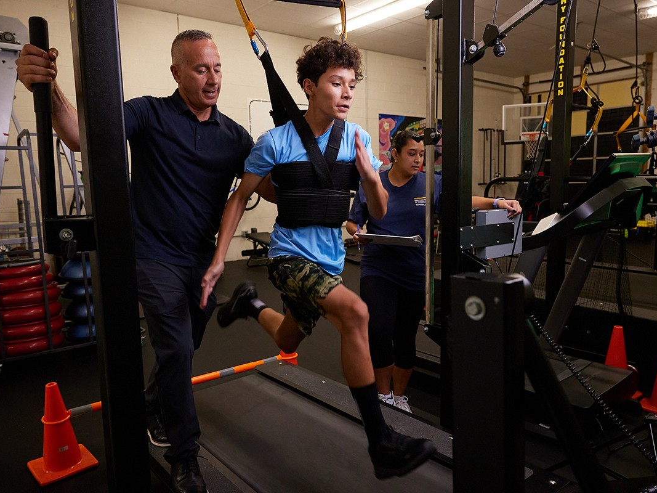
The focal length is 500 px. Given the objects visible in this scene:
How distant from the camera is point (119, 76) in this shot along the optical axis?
1.28 m

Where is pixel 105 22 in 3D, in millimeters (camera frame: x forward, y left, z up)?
(1237, 551, 553)

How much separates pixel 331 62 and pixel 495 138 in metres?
10.5

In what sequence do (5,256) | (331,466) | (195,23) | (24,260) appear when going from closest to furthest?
(331,466) → (24,260) → (5,256) → (195,23)

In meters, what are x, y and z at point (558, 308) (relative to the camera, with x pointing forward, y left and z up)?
(2.92, -1.35, -0.36)

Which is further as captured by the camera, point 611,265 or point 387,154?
point 387,154

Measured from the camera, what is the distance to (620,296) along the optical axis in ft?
11.1

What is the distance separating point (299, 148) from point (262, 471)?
1356mm

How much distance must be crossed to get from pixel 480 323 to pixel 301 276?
1.12 meters

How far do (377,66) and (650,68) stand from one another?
18.0 feet

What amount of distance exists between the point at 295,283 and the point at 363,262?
1084mm

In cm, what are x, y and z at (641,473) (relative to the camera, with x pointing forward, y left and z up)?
(229, -145, -105)

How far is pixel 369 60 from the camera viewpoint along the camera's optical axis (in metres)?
9.31

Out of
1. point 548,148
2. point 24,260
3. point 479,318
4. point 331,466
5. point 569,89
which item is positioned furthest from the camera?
point 548,148

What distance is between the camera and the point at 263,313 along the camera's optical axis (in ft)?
8.11

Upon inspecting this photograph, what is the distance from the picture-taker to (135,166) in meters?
2.10

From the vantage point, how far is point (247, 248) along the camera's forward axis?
26.9 ft

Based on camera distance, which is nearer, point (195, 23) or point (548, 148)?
point (195, 23)

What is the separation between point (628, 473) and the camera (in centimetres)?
231

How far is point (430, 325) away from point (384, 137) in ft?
25.3

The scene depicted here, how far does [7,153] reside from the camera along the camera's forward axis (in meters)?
6.03

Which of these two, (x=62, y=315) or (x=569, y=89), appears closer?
(x=569, y=89)

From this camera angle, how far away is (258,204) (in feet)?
27.1
